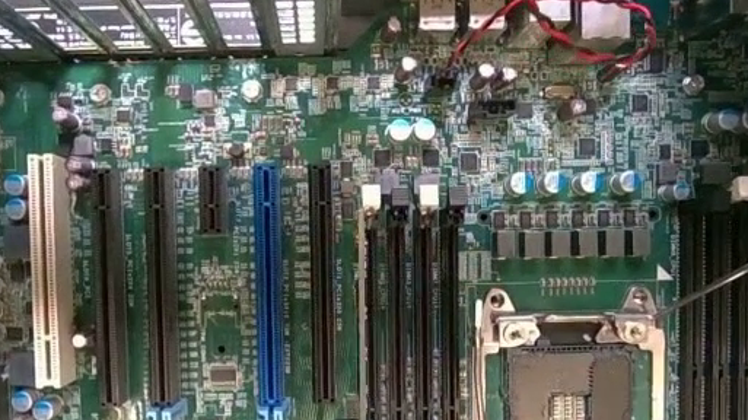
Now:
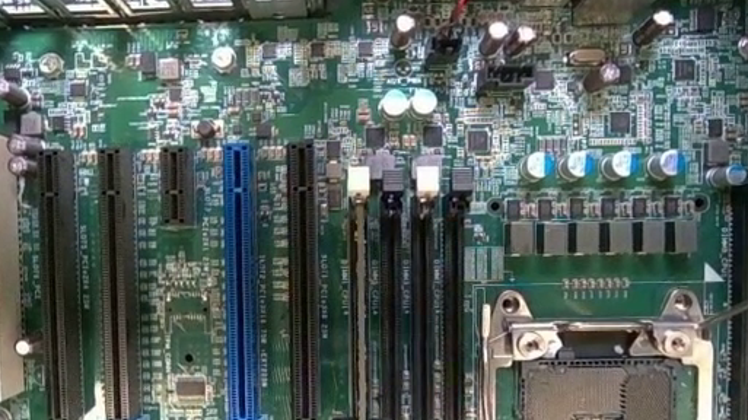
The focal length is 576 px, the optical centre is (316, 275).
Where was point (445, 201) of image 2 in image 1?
[442, 214]
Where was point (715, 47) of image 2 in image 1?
[664, 84]
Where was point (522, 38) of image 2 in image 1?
[506, 77]
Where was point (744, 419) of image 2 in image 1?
[689, 394]
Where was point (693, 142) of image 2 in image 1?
[647, 163]
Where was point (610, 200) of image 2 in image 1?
[579, 212]
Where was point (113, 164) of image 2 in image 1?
[158, 181]
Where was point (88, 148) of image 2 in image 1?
[132, 166]
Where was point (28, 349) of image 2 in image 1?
[84, 342]
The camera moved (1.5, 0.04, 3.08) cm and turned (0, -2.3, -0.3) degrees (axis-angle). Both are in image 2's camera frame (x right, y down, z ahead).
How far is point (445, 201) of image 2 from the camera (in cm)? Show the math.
In image 1: (442, 214)
Lens distortion: small
Without the rotation = (442, 214) rotated by (0, 2.3, 0.3) degrees = (467, 214)
Parallax in x = 467 − 445 = 22 px
Pixels from centre = 467 − 316 = 151 px
Depth = (focal length × move right − pixels from centre × move ahead) ÷ parallax = (576 × 1.5 − 151 × 3.08) ÷ 22 = (864 − 465.08) ÷ 22 = 398.92 ÷ 22 = 18.1 cm
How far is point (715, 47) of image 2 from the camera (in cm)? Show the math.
In image 1: (664, 84)
Lens distortion: small
Without the rotation = (664, 84) rotated by (0, 2.3, 0.3) degrees = (697, 81)
Parallax in y = 81 − 47 = 34 px
Pixels from centre = 81 − 275 = -194 px
Depth = (focal length × move down − pixels from centre × move ahead) ÷ parallax = (576 × 0.04 − (-194) × 3.08) ÷ 34 = (23.04 − (-597.52)) ÷ 34 = 620.56 ÷ 34 = 18.3 cm
